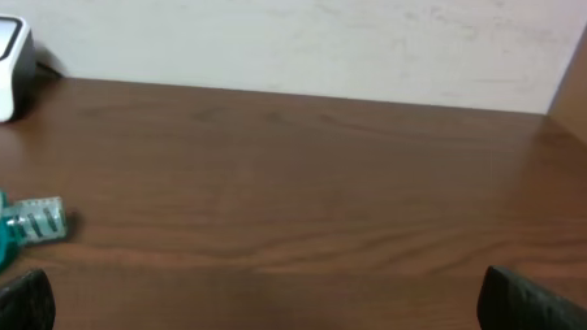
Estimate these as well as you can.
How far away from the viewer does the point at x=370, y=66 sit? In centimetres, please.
60.1
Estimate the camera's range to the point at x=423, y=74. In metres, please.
0.619
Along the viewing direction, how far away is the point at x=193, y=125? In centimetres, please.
48.6
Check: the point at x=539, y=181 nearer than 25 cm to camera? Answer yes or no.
No
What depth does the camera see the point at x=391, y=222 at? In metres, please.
0.389
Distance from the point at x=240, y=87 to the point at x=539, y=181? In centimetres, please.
38.6
